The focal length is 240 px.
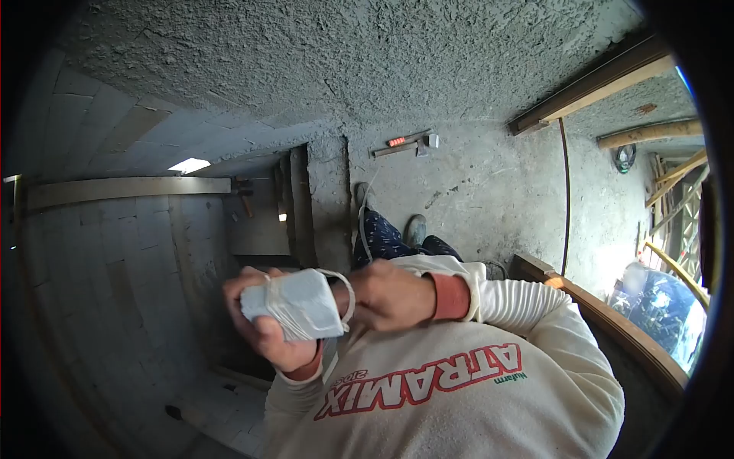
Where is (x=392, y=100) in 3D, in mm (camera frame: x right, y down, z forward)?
(153, -628, 955)

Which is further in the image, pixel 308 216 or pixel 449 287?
pixel 308 216

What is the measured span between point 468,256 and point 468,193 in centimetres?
38.7

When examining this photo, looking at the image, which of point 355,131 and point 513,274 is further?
point 355,131

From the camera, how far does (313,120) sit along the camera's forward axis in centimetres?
115.2

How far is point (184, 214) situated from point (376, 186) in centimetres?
203.4

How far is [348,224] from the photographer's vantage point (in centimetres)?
146.7

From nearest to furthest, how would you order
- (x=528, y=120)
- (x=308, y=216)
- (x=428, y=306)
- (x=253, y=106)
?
(x=428, y=306), (x=253, y=106), (x=528, y=120), (x=308, y=216)

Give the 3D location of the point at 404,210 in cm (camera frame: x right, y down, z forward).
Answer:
(26.7, -15.1, 138.1)

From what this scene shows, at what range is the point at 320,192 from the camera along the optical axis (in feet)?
4.84

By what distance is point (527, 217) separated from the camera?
1232mm

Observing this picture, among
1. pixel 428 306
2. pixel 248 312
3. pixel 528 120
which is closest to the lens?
pixel 248 312

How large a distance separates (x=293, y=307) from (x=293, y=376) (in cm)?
17.8

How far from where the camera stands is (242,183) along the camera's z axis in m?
2.32

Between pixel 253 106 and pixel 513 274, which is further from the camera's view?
pixel 513 274

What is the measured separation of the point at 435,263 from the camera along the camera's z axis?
0.48 metres

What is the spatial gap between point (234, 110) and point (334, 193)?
797 millimetres

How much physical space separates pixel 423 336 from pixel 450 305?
0.178 feet

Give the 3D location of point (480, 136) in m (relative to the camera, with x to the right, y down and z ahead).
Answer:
(0.744, -0.610, 1.211)

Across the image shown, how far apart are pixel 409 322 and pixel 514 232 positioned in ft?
4.50

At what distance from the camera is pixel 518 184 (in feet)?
3.98

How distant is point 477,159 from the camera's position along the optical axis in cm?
123.8

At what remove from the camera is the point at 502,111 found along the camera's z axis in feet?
3.21
